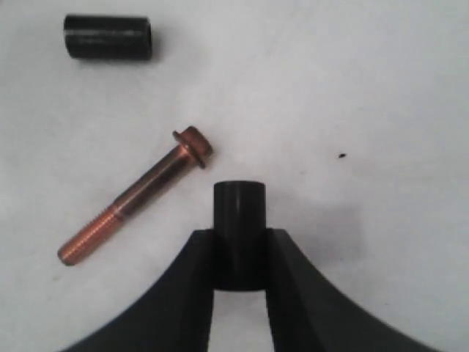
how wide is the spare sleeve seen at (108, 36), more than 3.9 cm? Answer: No
